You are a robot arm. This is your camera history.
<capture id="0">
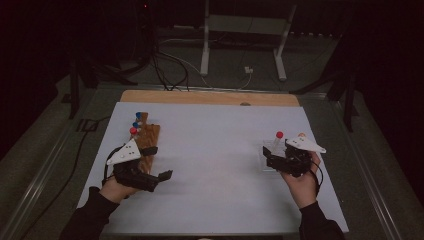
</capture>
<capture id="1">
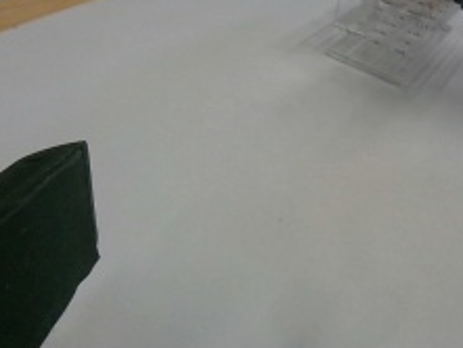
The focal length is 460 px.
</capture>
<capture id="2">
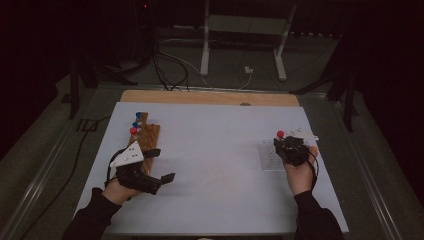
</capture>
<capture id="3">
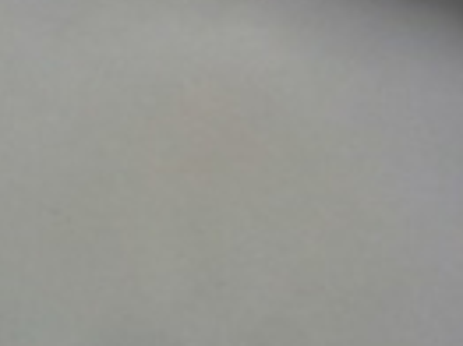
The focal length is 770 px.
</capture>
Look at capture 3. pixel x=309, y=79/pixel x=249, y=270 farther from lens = pixel x=309, y=79
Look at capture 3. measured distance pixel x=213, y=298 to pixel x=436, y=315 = 7.8 centimetres
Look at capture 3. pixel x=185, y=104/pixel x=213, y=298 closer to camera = pixel x=213, y=298
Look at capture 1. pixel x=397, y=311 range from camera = 24.1 centimetres
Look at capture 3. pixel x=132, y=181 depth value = 29.0 centimetres
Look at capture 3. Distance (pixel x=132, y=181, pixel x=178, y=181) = 1.8 centimetres
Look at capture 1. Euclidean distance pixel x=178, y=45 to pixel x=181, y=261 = 23.1 centimetres
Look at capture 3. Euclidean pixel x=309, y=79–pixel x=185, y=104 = 6.6 centimetres
